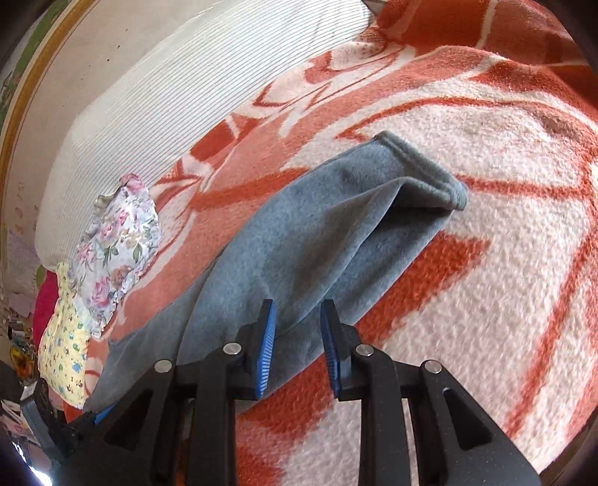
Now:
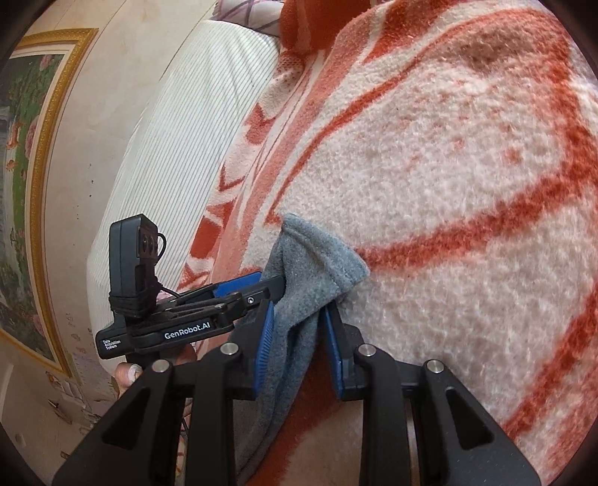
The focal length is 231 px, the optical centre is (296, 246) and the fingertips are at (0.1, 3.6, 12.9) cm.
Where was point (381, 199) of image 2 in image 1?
[482, 157]
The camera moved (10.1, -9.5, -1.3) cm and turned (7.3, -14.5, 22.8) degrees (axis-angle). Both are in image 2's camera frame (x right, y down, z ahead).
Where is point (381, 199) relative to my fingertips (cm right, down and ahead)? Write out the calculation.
In image 1: (482, 157)
Lens distortion: too large to triangulate
Depth ≈ 12.0 cm
Right of the camera ≈ 4.7 cm
Down from the camera ≈ -2.6 cm
From the fingertips = (right, down, depth) - fingertips = (4.7, -2.6, 12.0) - (0.1, 3.6, 12.9) = (4.6, -6.2, -0.9) cm
Between the fingers? no
